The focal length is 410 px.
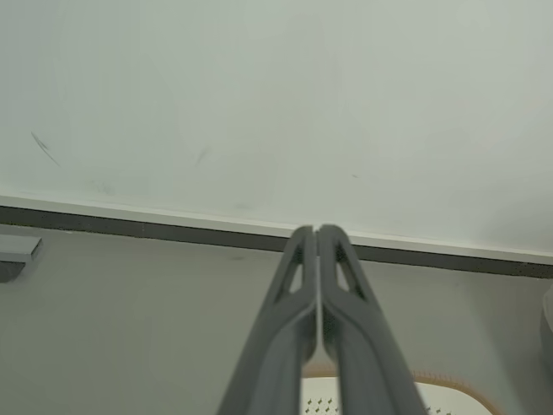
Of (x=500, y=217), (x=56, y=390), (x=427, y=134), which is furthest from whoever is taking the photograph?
(x=500, y=217)

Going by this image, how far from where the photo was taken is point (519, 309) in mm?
773

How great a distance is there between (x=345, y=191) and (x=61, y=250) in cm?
50.0

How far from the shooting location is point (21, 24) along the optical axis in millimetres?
570

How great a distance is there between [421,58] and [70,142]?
56.8 centimetres

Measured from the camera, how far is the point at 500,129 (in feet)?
2.193

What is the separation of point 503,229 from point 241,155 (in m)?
0.539

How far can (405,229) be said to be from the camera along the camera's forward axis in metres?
0.799

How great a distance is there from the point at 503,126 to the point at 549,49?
5.41 inches

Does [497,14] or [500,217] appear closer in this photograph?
[497,14]

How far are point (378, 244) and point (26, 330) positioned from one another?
59.0 centimetres

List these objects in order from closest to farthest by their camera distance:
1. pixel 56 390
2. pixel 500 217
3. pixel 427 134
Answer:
1. pixel 56 390
2. pixel 427 134
3. pixel 500 217

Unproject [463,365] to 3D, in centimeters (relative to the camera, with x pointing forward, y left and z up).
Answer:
(66.2, -29.9, -25.4)

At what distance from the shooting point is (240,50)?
0.591 meters

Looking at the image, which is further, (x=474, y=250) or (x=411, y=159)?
(x=474, y=250)

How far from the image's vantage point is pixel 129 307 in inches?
26.28

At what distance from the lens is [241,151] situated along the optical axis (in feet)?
2.271

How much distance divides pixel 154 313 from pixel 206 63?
0.388 meters

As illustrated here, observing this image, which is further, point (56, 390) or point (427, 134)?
point (427, 134)

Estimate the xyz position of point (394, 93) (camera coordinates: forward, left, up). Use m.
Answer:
(0.631, -0.184, 0.180)

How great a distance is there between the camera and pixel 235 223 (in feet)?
2.550

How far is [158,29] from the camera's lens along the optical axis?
574 millimetres

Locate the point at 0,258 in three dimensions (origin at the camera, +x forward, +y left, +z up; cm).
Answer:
(62.3, 39.8, -7.3)
